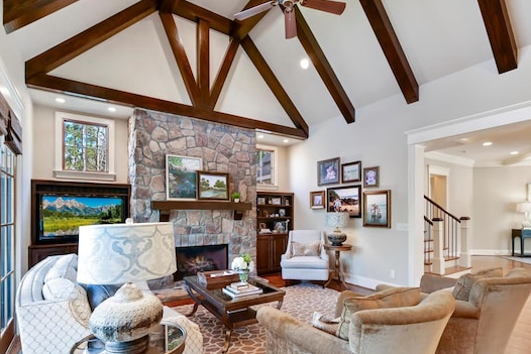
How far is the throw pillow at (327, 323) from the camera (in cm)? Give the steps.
Opposite edges: (311, 320), (339, 326)
Physical size ≈ 17.3 cm
Size in the image = √((339 − 311)² + (326 − 320)²) = 29 px
Focal length ≈ 290 px
Distance from the camera = focal length × physical size ÷ size in the image = 290 × 17.3 ÷ 29 = 173.0 cm
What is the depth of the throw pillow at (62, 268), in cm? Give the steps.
Opposite edges: (44, 278), (76, 278)
Physical size ≈ 24.0 cm
Size in the image = 76 − 44 = 32 px
Distance from the camera = focal length × physical size ÷ size in the image = 290 × 24.0 ÷ 32 = 217.5 cm
